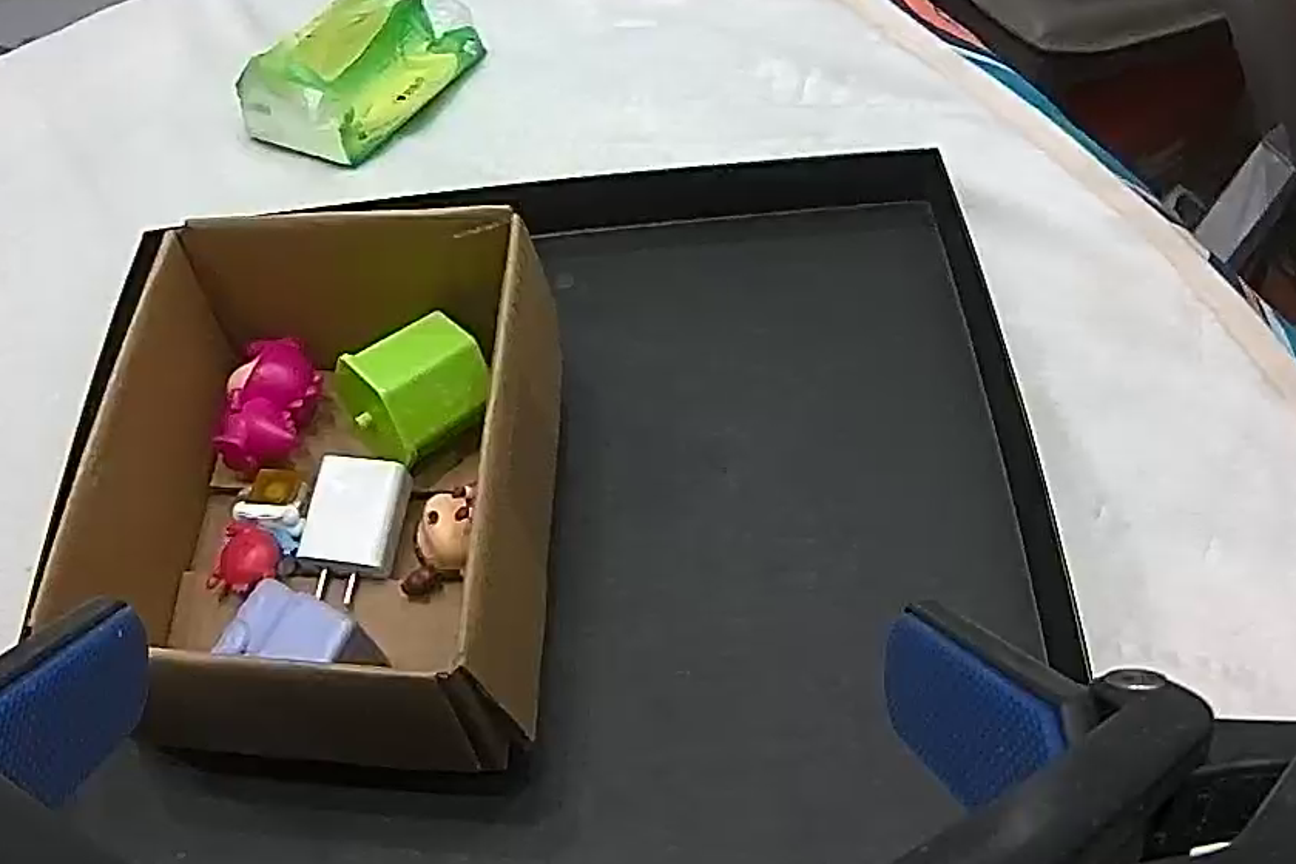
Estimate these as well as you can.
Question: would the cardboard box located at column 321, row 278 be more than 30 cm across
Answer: no

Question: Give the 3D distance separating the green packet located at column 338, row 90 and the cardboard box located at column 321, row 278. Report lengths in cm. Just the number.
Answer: 19.4

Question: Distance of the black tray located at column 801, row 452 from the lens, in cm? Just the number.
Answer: 45.8

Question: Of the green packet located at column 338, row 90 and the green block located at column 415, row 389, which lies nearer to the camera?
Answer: green block

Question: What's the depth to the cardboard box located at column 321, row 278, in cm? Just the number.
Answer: 47.2

